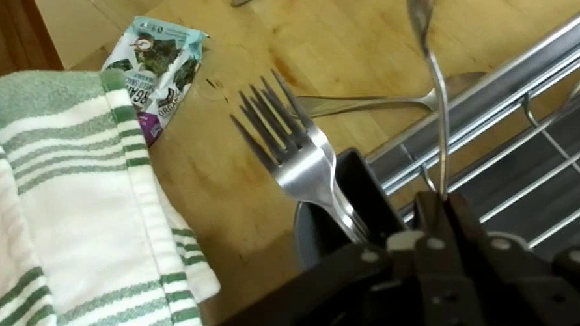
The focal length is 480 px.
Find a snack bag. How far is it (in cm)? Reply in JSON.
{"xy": [157, 52], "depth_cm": 47.8}
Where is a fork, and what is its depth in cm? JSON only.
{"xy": [299, 159], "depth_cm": 22.4}
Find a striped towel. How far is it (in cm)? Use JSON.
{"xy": [88, 276], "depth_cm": 24.9}
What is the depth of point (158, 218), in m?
0.285
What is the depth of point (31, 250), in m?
0.249
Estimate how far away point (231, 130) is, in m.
0.467
